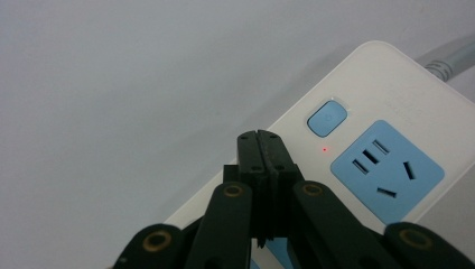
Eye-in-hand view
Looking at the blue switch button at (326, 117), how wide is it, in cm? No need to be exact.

1 cm

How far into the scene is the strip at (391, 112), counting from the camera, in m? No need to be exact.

0.11 m

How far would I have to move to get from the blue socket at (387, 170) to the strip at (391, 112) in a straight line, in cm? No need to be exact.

3 cm

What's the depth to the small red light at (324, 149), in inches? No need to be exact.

4 in

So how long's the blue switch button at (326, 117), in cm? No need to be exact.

2 cm

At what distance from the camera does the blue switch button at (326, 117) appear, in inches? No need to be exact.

5 in

